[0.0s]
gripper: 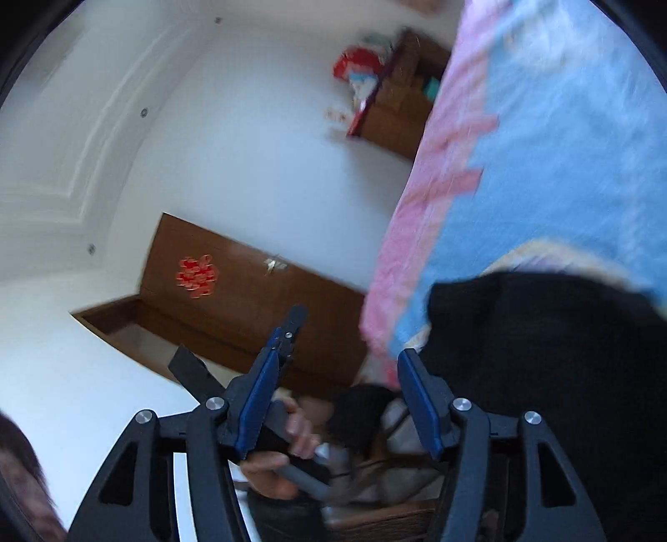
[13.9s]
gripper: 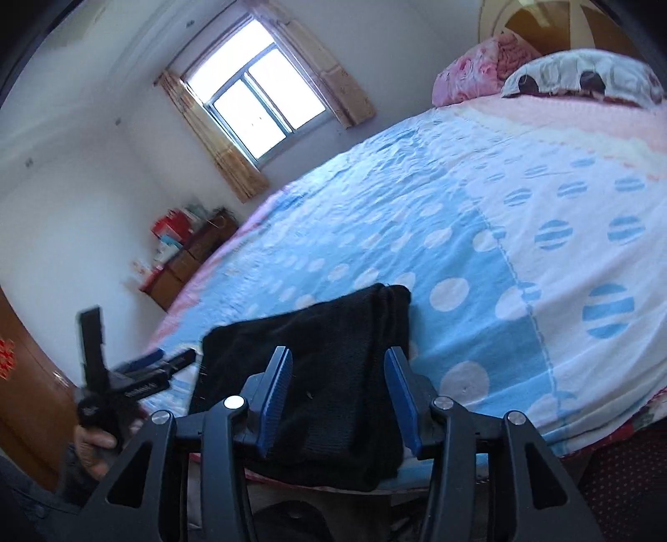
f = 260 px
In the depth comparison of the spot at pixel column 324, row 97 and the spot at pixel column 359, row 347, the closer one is the spot at pixel column 359, row 347.
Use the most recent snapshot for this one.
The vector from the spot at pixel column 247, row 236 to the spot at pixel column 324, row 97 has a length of 1.64 metres.
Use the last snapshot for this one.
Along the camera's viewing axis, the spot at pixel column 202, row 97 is 1.93 metres out.
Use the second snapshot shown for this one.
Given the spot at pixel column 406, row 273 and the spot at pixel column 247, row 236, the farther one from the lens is the spot at pixel column 247, row 236.
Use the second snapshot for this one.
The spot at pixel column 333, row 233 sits 0.43 metres from the camera.
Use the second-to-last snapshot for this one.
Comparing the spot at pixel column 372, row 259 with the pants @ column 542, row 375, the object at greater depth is the spot at pixel column 372, row 259.
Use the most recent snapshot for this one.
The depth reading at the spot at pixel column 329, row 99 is 1.77 metres.
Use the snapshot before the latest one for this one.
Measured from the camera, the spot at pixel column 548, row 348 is 0.13 metres away.
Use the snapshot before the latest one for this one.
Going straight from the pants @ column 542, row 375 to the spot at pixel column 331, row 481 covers 0.23 metres.
